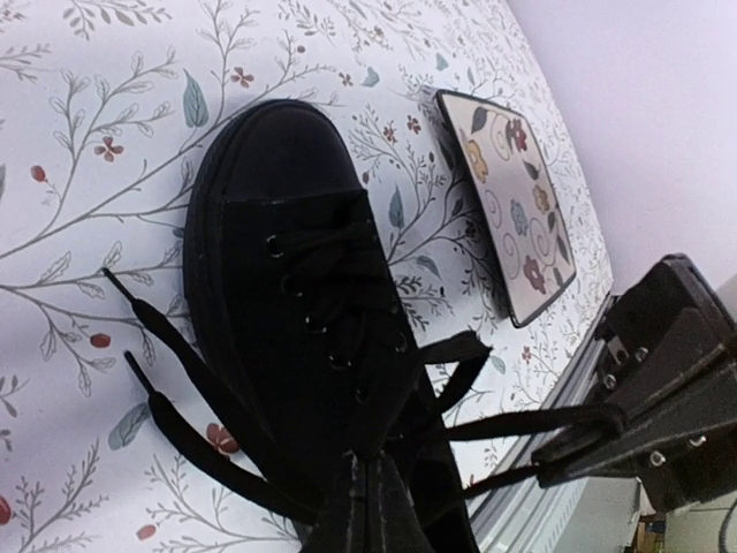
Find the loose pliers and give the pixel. no loose pliers visible
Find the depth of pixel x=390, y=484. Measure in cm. 7.6 centimeters
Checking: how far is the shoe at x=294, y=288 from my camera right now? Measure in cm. 14.4 centimeters
